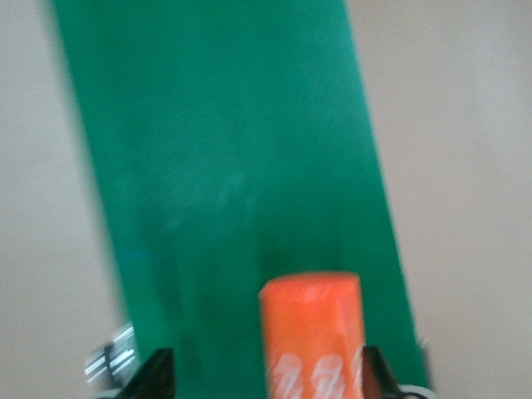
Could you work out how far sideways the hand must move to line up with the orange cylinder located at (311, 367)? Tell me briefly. 0.7 inches right or so.
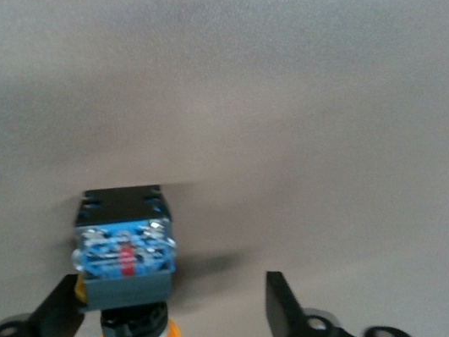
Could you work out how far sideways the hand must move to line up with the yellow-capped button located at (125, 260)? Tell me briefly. 0.6 inches left or so.
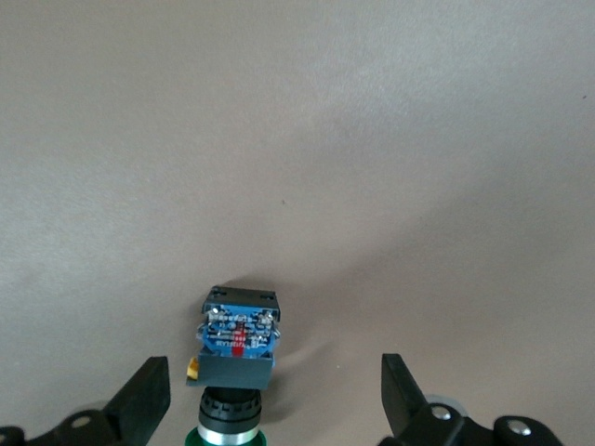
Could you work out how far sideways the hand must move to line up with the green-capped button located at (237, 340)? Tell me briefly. 0.7 inches left or so.
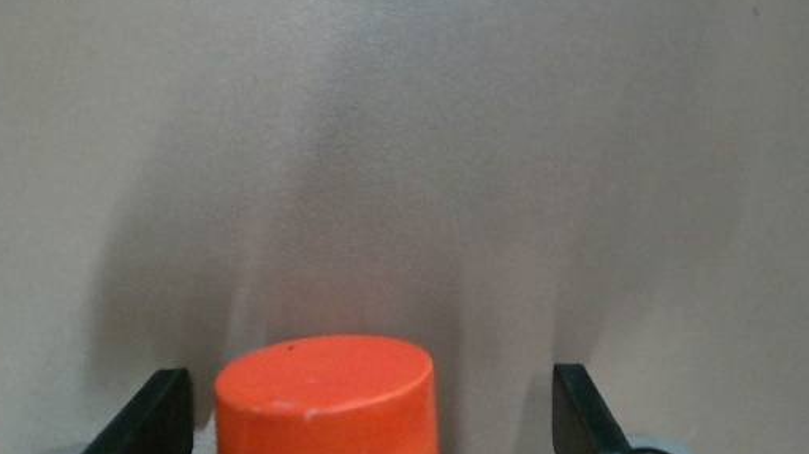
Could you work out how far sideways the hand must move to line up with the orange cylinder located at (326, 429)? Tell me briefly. 0.2 inches left or so.
